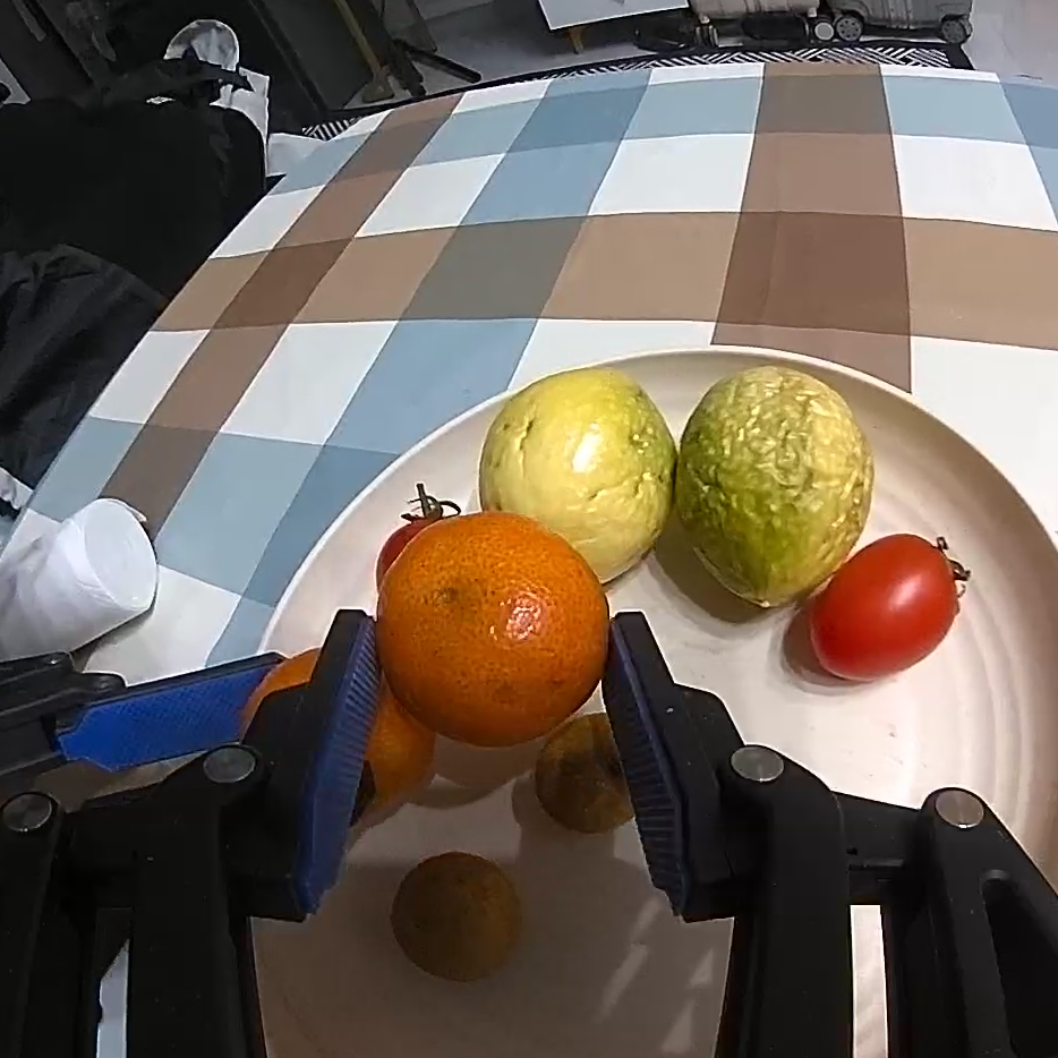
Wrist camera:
The span of the orange at <491, 614> from edge to edge is 1.5 inches.
Measured from the camera, the beige plate at <585, 1043> is 4.3 inches away.
